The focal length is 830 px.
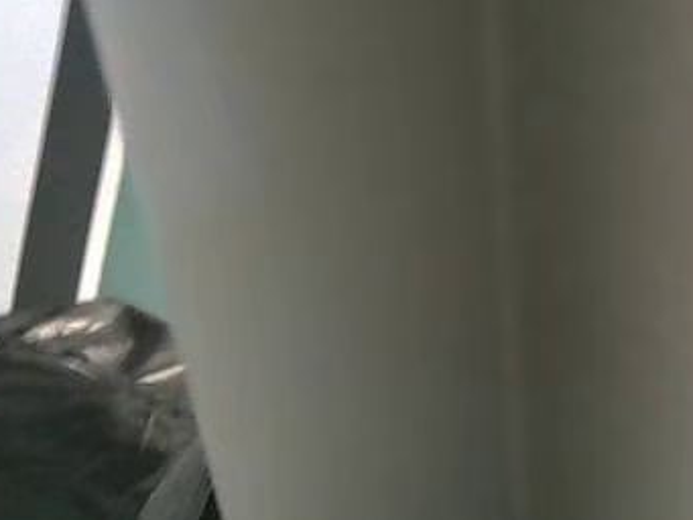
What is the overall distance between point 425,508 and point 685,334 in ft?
0.066

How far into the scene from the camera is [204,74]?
4.7 cm

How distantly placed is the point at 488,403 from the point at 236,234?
0.018 meters

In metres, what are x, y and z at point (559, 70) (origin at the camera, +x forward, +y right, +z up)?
(0.039, 0.010, 0.009)

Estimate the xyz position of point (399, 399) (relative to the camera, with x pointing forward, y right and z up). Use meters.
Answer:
(0.051, 0.003, -0.008)

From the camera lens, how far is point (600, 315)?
1.78 inches

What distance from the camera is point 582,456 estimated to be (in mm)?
49

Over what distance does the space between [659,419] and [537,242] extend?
1.4 centimetres

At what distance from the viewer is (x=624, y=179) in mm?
42

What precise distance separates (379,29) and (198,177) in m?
0.016

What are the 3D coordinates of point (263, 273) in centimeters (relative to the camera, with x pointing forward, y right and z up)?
(5.1, -0.5, -0.1)

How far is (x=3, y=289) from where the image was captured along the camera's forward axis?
0.679 metres

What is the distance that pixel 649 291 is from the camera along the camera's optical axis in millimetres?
45

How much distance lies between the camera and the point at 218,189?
0.164 feet

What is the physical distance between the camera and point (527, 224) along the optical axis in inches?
1.70

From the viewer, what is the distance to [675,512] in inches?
2.04
